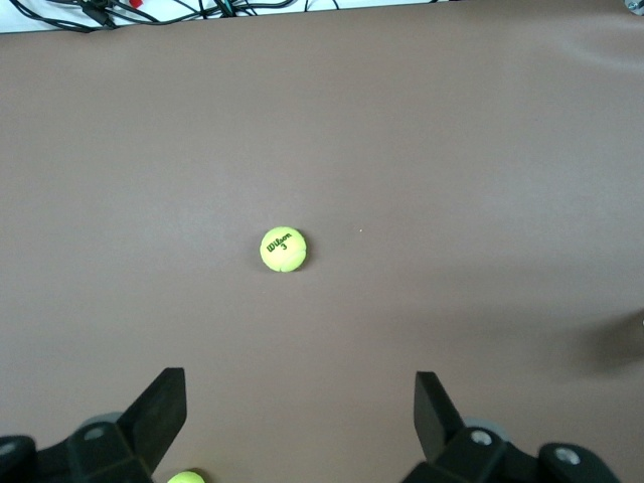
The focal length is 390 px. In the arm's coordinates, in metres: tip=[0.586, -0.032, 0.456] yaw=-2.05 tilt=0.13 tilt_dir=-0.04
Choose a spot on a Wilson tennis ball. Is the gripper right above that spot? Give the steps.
Wilson tennis ball: pixel (283, 250)
Spot straight below the gripper: (335, 292)
Error right in the image ≈ -0.072 m
Error up in the image ≈ 0.069 m
Image right, in the arm's axes = (cos(yaw), sin(yaw)) = (cos(-2.05), sin(-2.05)) = (-0.461, -0.887)
Image up, in the arm's axes = (-sin(yaw), cos(yaw)) = (0.887, -0.461)
Move = error right · image right + error up · image up = -0.072 · (-0.461, -0.887) + 0.069 · (0.887, -0.461) = (0.094, 0.032) m
Target = tip + move = (0.586, -0.032) + (0.094, 0.032) = (0.680, 0.000) m
Distance to move = √(0.094² + 0.032²) = 0.099 m
Lined up (within 0.02 m)? 0.099 ≥ 0.02, so no
